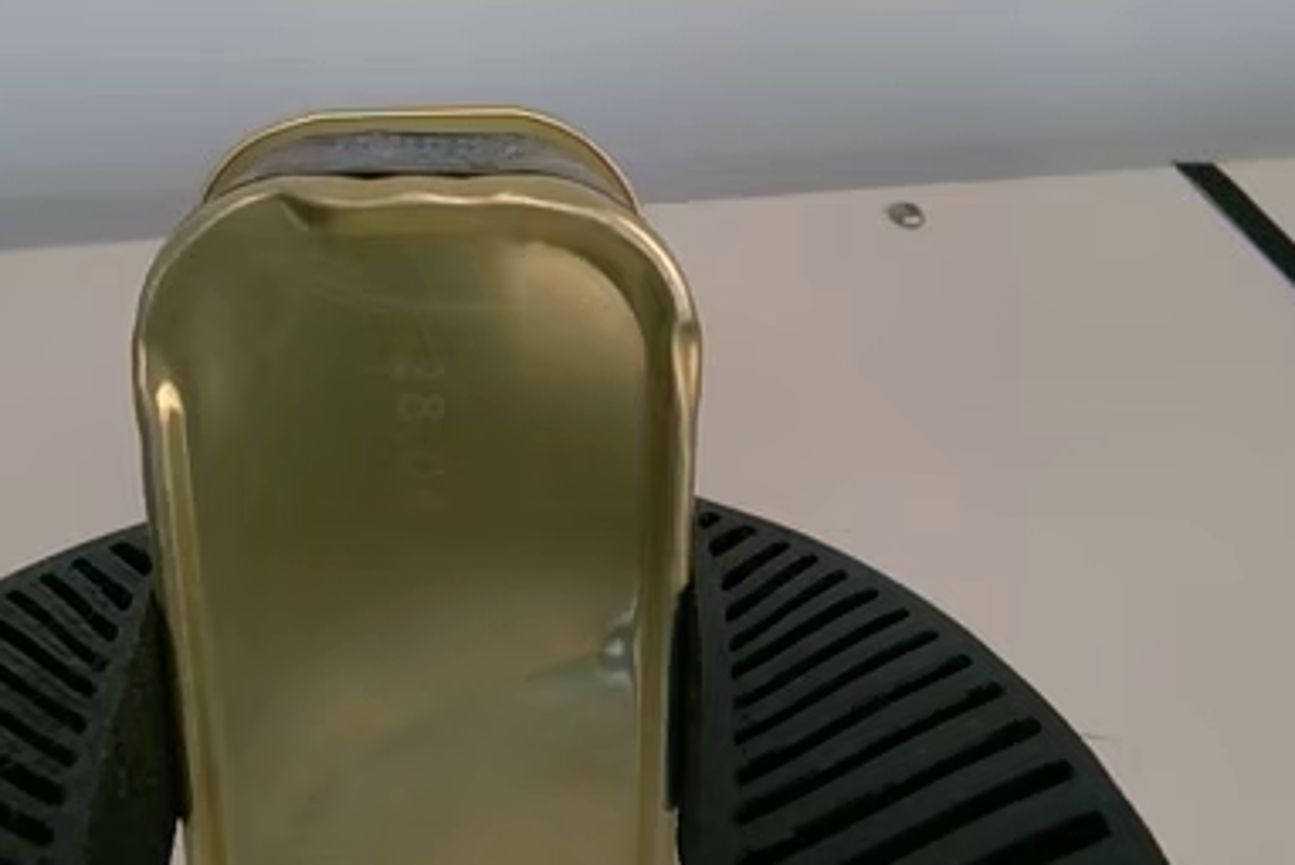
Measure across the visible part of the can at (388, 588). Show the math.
Real span: about 4.5 cm
Edges: (157, 588), (683, 588)
Apparent span = 683 - 157 = 526 px
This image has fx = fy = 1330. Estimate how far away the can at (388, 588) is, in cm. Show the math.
Depth = focal length * real span / apparent span = 1330 * 4.5 / 526 = 11.4 cm
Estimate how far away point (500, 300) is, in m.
0.107
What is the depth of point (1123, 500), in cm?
44.4
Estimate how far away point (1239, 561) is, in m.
0.436
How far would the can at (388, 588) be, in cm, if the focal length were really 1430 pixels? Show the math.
Depth = focal length * real span / apparent span = 1430 * 4.5 / 526 = 12.2 cm
